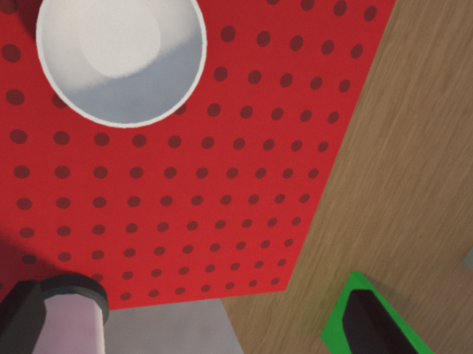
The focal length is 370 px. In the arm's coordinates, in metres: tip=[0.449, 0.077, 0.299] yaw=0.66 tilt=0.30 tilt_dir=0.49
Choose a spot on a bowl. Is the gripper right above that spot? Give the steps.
Bowl: pixel (121, 45)
Where the gripper would land: (111, 63)
Gap right in the picture ≈ 0.008 m
Gap up in the picture ≈ 0.012 m
Picture right, in the arm's axes = (cos(yaw), sin(yaw)) = (cos(0.66), sin(0.66)) = (0.790, 0.613)
Picture up, in the arm's axes = (-sin(yaw), cos(yaw)) = (-0.613, 0.790)
Move = gap right · picture right + gap up · picture up = 0.008 · (0.790, 0.613) + 0.012 · (-0.613, 0.790) = (-0.001, 0.014) m
New position = tip + move = (0.449, 0.077) + (-0.001, 0.014) = (0.448, 0.091) m
Length of the move = √((-0.001)² + 0.014²) = 0.014 m
Lined up (within 0.02 m)? 0.014 < 0.02, so yes
